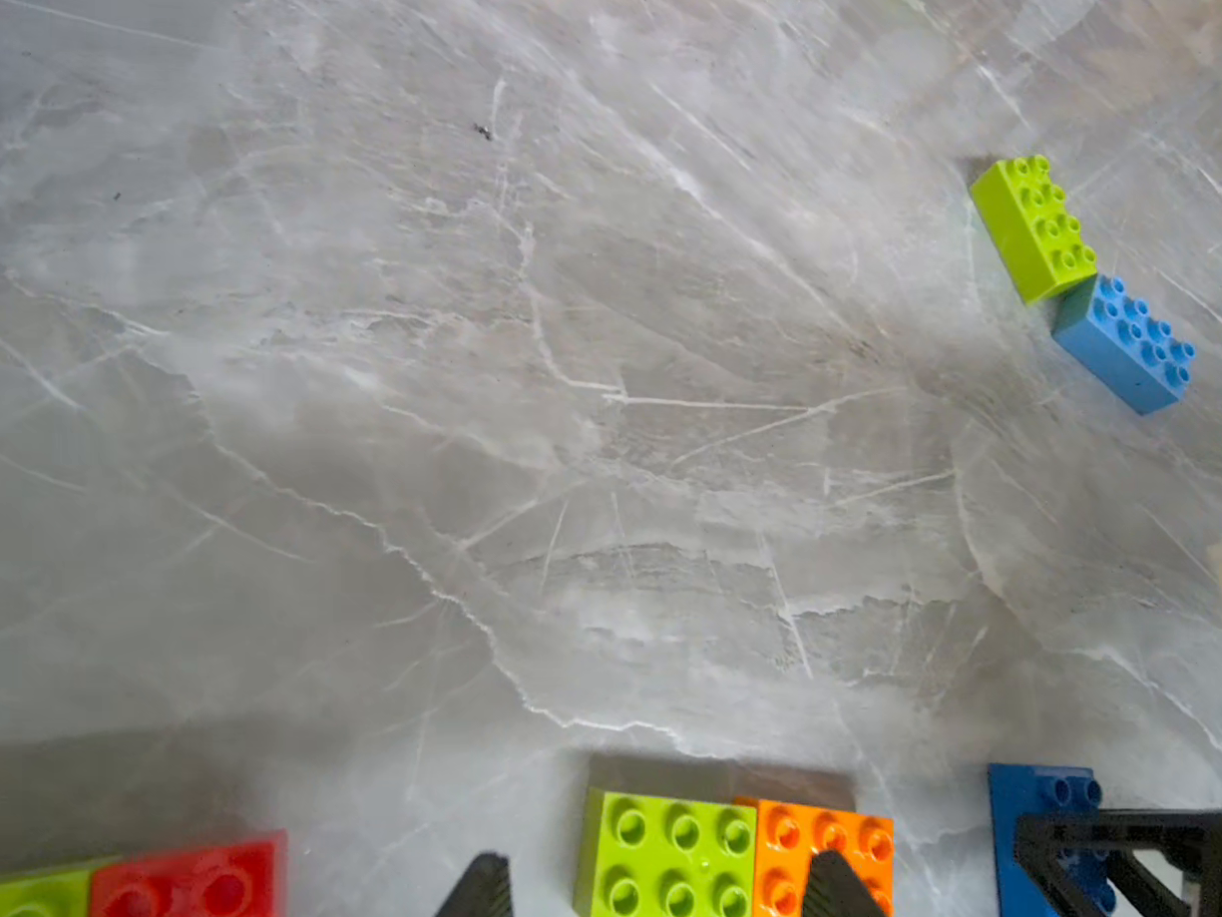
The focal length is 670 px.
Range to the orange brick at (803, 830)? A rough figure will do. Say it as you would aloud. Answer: twenty centimetres
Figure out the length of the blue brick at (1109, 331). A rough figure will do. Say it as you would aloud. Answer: seven centimetres
